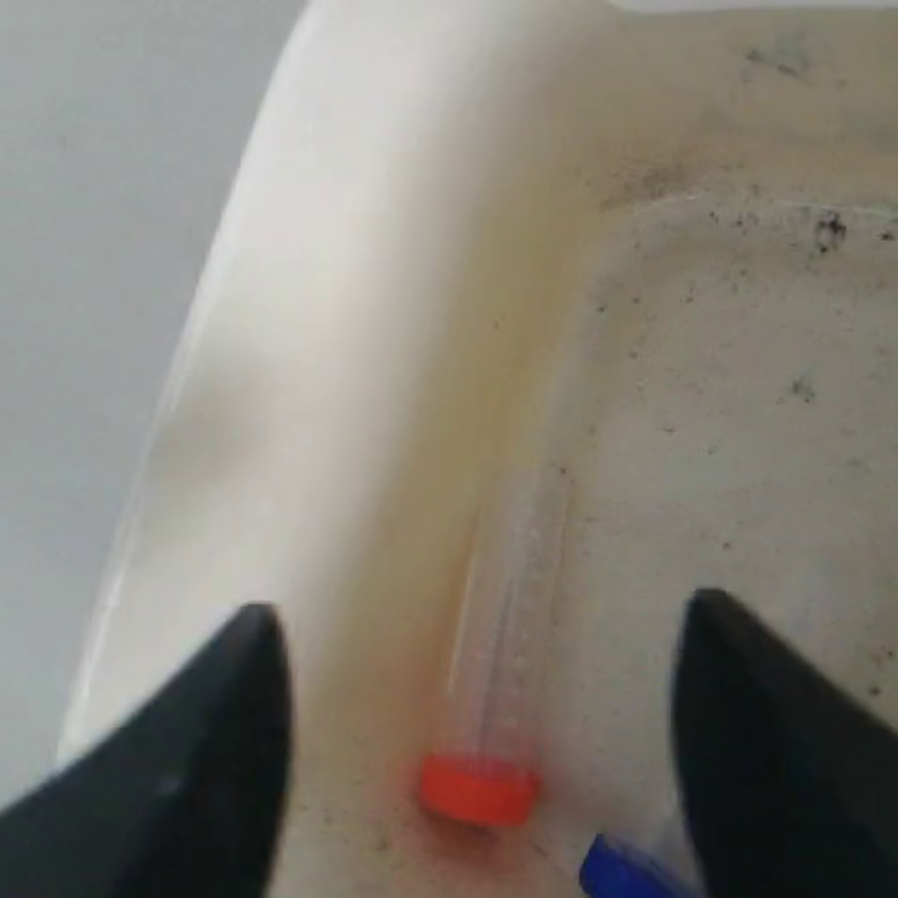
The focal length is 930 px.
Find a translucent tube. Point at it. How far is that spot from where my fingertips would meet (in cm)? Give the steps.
Where the fingertips would meet: at (476, 663), depth ~ 12.0 cm
Translucent tube: at (480, 777), depth ~ 29.1 cm
Forward = object depth - fingertip depth = 29.1 - 12.0 = 17.1 cm
Right of the fingertips ~ 0.0 cm
Down from the fingertips ~ 8.0 cm
Straight-line distance = sqrt(forward**2 + right**2 + down**2) = sqrt(17.1**2 + 0.0**2 + 8.0**2) = 18.9 cm
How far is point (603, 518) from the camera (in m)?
0.299
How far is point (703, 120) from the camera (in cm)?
26.3
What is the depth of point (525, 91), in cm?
25.1
